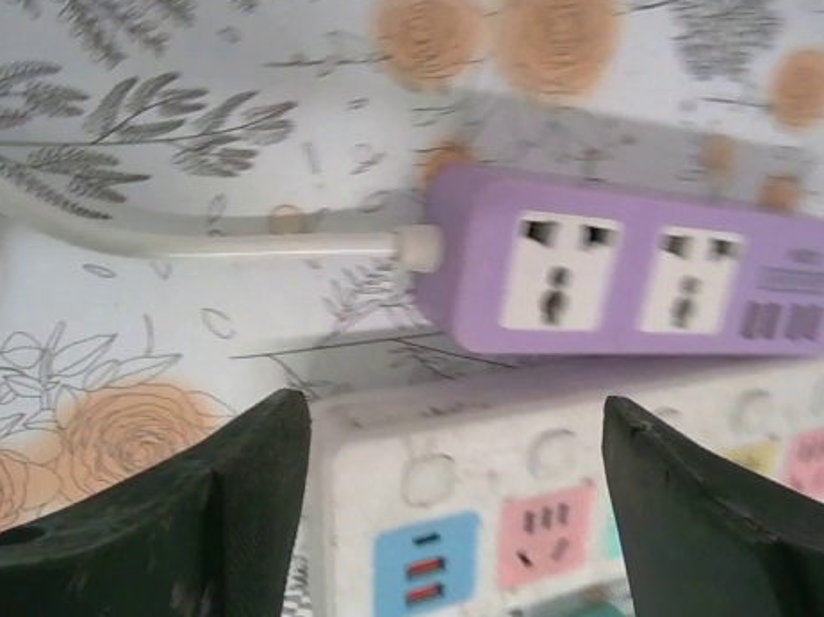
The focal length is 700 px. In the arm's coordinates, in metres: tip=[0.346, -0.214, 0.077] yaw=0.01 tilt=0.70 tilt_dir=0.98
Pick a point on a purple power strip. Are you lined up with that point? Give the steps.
Purple power strip: pixel (642, 273)
Where the gripper would land if lowered straight down: (355, 318)
Offset right in the picture ≈ 0.081 m
Offset up in the picture ≈ 0.011 m
Picture right, in the arm's axes = (cos(yaw), sin(yaw)) = (cos(0.01), sin(0.01)) = (1.000, 0.010)
Picture up, in the arm's axes = (-sin(yaw), cos(yaw)) = (-0.010, 1.000)
Move = offset right · picture right + offset up · picture up = 0.081 · (1.000, 0.010) + 0.011 · (-0.010, 1.000) = (0.081, 0.012) m
Goal = tip + move = (0.346, -0.214) + (0.081, 0.012) = (0.427, -0.202) m
Distance to move = √(0.081² + 0.012²) = 0.082 m
Lined up (within 0.02 m)? 0.082 ≥ 0.02, so no
